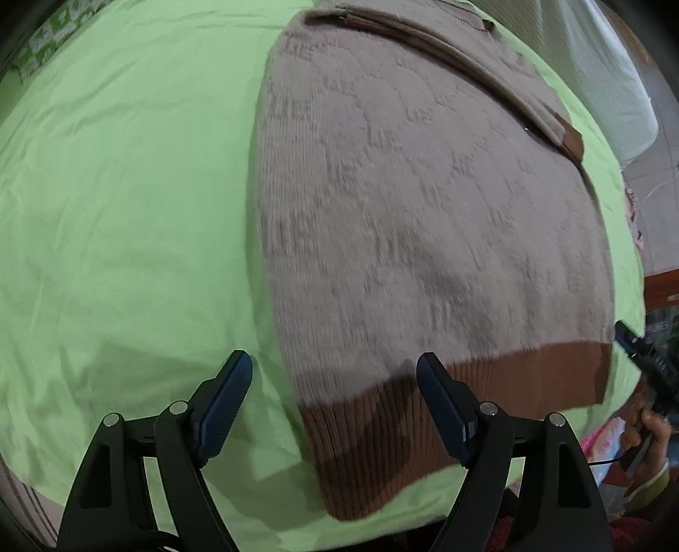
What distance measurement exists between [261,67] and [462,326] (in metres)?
0.227

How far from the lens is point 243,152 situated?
12.2 centimetres

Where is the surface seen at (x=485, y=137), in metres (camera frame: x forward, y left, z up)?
(0.190, -0.141, 0.142)

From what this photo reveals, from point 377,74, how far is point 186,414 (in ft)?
0.813

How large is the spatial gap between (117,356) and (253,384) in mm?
72

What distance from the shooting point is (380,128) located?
150mm

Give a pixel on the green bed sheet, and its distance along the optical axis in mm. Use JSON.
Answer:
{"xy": [127, 212], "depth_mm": 100}

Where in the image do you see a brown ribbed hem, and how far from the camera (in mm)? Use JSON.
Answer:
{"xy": [425, 429], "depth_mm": 125}

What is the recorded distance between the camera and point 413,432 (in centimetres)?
12.2

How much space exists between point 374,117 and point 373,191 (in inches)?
2.50

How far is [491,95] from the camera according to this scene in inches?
8.48

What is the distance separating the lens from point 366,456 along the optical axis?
113mm

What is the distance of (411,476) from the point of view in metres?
0.119

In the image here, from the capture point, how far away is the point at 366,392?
4.69 inches

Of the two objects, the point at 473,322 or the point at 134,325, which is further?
the point at 473,322

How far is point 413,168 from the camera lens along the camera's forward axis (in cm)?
15.2

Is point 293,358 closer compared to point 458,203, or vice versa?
point 293,358

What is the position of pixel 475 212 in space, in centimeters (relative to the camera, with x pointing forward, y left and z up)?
(16.5, -10.0, 5.4)

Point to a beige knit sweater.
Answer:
[425,220]
